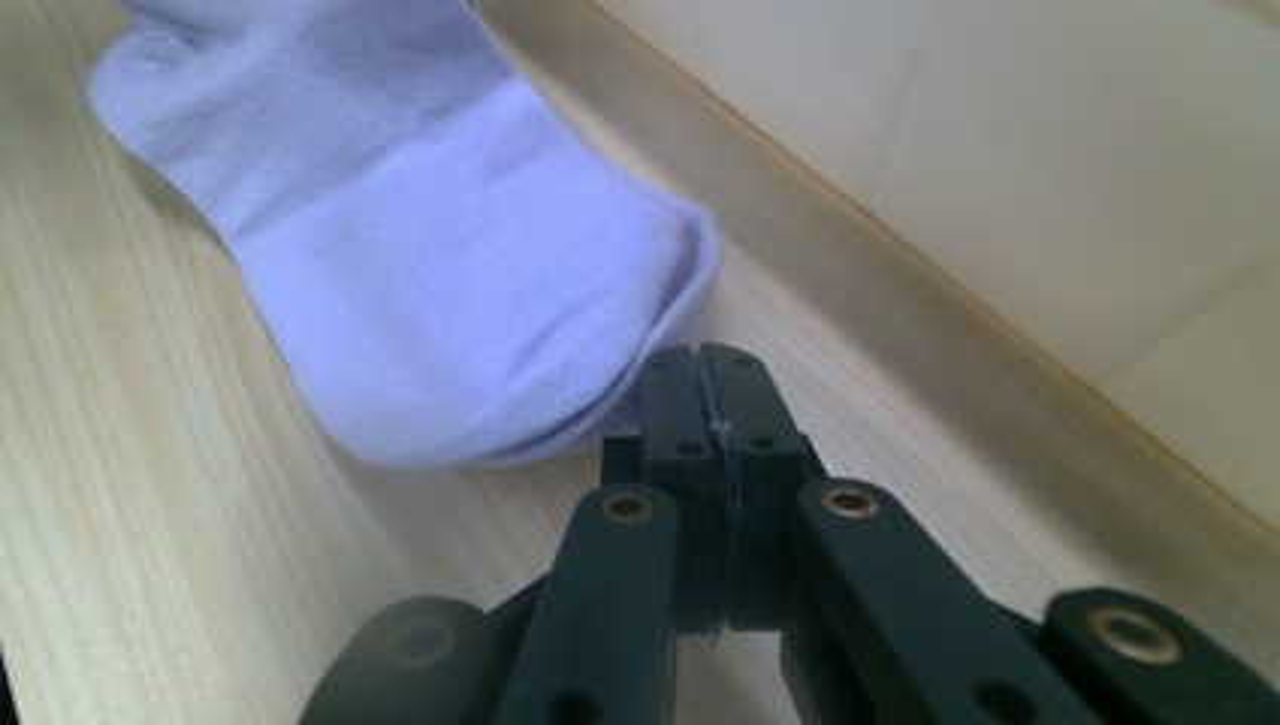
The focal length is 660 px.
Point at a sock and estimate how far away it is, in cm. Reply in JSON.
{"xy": [472, 273], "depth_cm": 13.2}
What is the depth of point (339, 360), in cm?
12.4
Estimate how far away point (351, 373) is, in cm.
12.2
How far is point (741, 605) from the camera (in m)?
0.073
